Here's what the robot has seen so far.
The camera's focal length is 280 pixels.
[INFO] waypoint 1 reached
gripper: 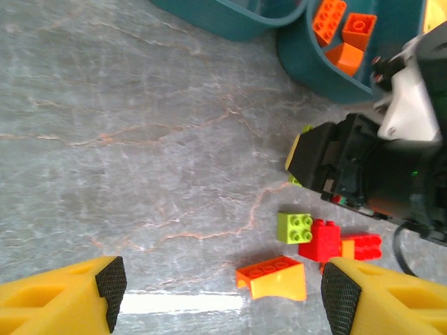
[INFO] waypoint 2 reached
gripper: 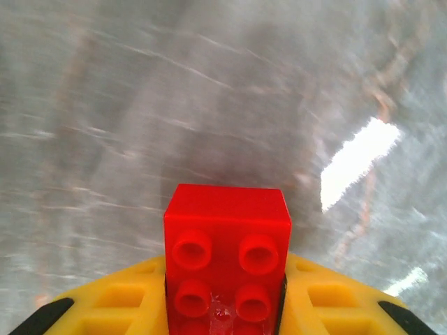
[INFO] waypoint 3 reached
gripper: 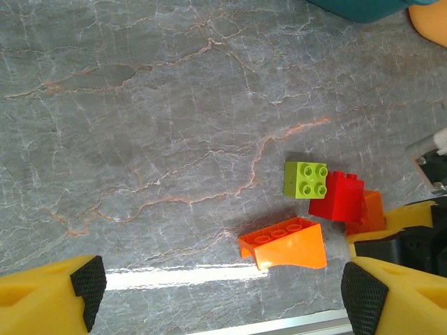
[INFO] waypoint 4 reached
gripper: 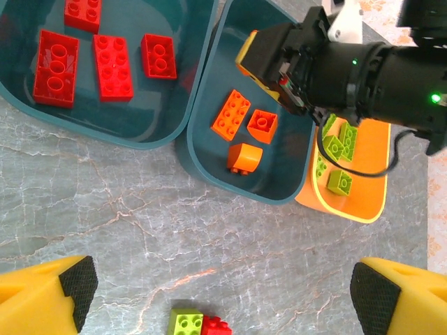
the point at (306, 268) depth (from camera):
41 cm
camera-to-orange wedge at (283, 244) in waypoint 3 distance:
22 cm
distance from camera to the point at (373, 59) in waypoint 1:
36 cm
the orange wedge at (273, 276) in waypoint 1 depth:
27 cm
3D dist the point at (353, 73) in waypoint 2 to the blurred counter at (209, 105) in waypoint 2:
4 cm
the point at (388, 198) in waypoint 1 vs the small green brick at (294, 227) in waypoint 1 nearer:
The point at (388, 198) in waypoint 1
